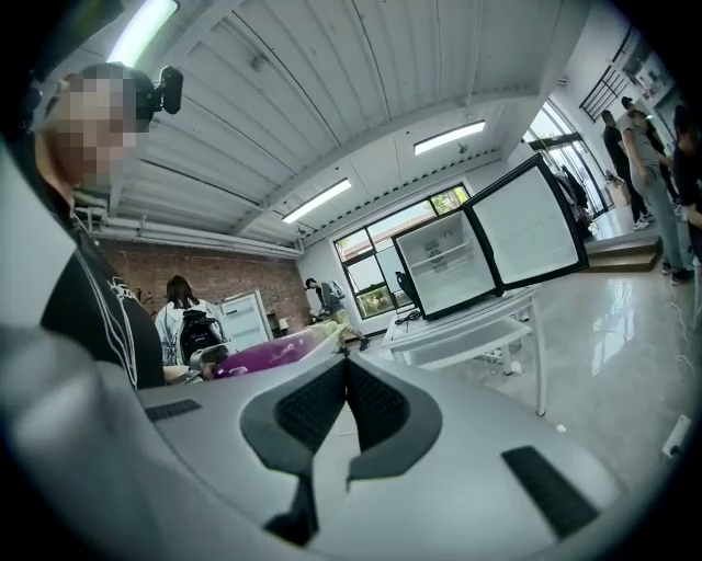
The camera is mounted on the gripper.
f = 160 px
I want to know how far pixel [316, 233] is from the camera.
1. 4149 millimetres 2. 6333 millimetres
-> 1
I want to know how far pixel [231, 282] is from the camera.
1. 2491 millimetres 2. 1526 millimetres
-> 1
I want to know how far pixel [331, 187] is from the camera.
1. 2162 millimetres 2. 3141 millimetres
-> 1
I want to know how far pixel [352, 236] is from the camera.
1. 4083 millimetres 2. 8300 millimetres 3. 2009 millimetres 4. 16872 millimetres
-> 1
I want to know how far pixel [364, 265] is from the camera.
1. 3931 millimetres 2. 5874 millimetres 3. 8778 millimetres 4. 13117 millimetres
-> 1
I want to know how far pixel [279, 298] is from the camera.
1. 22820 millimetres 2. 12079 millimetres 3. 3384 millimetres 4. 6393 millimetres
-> 3
